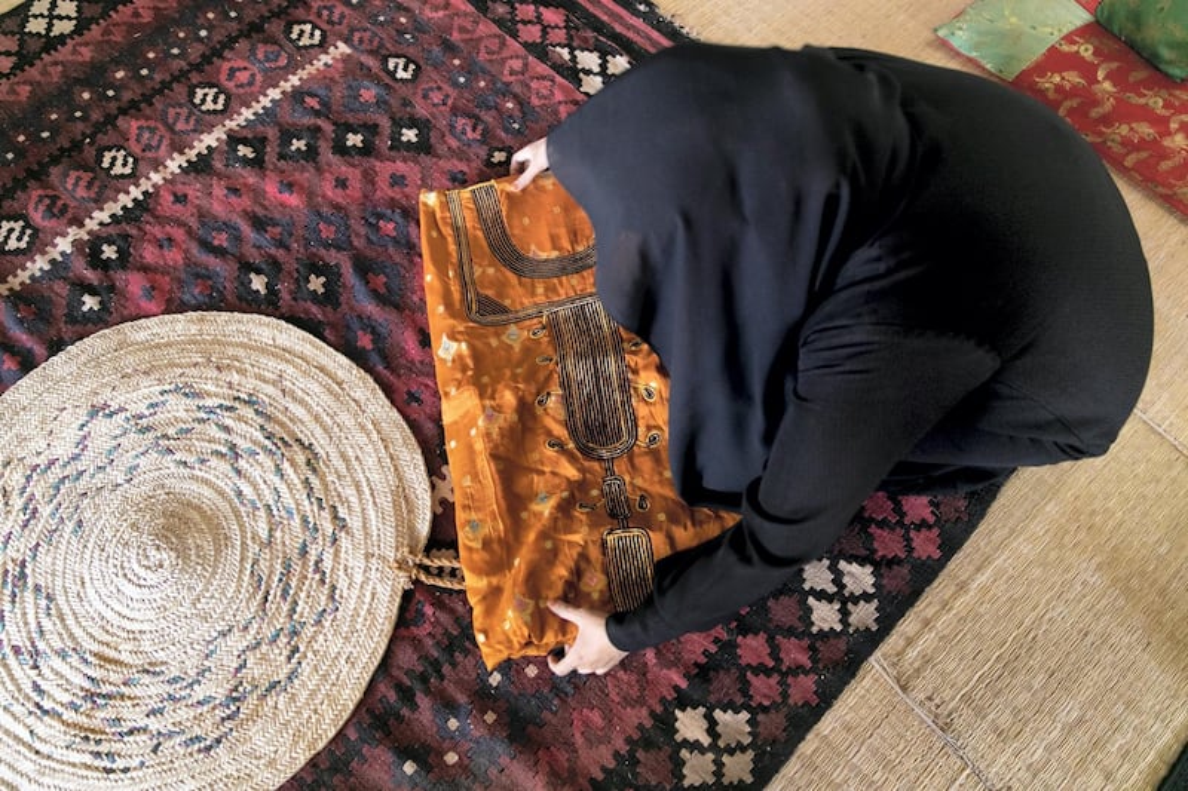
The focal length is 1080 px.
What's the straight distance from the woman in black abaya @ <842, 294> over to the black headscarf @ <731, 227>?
0.5 ft
